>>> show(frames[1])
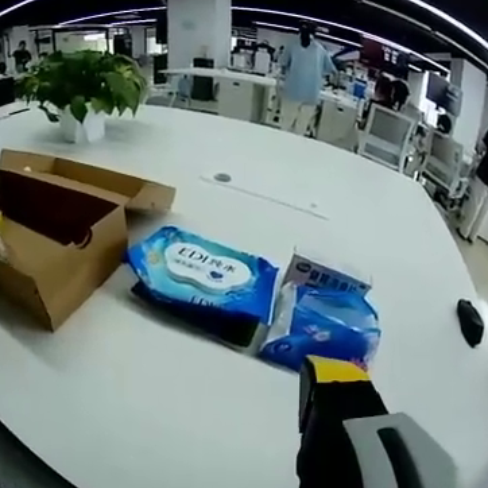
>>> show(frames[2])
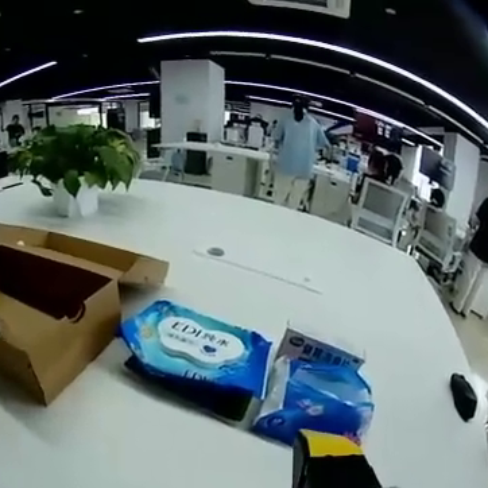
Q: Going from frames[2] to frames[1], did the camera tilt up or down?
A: down
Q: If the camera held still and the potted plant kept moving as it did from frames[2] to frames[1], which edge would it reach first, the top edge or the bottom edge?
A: the top edge
